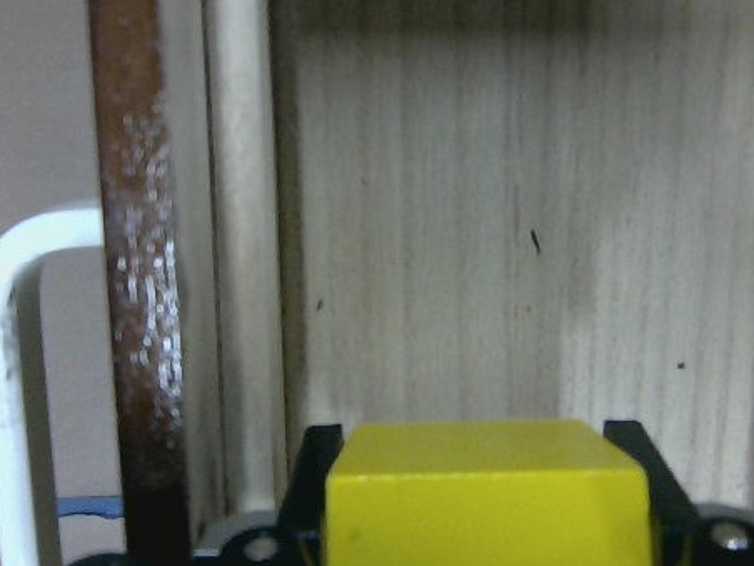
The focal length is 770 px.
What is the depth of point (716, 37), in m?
0.198
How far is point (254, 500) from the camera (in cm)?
15.4
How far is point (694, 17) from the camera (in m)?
0.196
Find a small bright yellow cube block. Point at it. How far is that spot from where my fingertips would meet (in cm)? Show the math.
Where the fingertips would meet: at (471, 464), depth ≈ 16.0 cm
Small bright yellow cube block: at (524, 501), depth ≈ 12.8 cm
Forward = object depth - fingertip depth = 12.8 - 16.0 = -3.2 cm
Right of the fingertips ≈ 0.6 cm
Down from the fingertips ≈ -0.5 cm
Distance = sqrt(forward^2 + right^2 + down^2) = sqrt((-3.2)^2 + 0.6^2 + (-0.5)^2) = 3.3 cm
